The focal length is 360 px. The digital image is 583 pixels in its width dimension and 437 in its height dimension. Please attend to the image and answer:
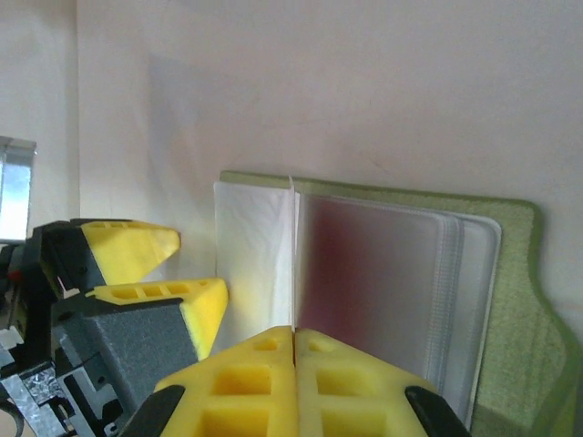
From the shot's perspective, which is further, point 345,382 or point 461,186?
point 461,186

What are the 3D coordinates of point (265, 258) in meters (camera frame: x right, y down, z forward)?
(-0.012, 0.020, 0.178)

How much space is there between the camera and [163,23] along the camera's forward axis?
27.5 centimetres

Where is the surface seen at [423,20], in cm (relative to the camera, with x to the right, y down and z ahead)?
(4.1, -6.1, 11.0)

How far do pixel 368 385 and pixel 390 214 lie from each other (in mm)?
64

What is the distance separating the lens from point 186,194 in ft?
0.82

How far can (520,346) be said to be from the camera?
92 millimetres

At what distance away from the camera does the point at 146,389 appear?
0.15 m

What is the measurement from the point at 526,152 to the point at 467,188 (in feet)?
0.06

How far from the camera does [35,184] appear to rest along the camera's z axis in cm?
56.9

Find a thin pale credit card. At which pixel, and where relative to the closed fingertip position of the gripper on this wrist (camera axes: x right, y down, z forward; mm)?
(291, 255), offset (0, -18, 63)

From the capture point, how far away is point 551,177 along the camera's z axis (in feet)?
0.28

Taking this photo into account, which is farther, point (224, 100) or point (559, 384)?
point (224, 100)

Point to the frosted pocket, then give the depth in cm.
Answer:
(383,282), 12.4 cm

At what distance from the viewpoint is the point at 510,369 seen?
9.4 centimetres

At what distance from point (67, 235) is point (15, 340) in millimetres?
95

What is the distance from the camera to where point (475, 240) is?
10.0 centimetres

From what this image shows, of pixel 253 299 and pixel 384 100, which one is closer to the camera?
pixel 384 100

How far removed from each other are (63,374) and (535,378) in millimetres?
160
